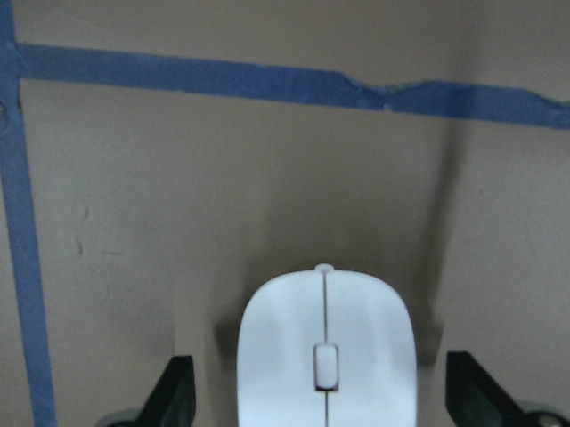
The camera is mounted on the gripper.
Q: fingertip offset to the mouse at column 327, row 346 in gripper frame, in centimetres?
Right: 0.0 centimeters, then up: 2.1 centimeters, then back: 3.2 centimeters

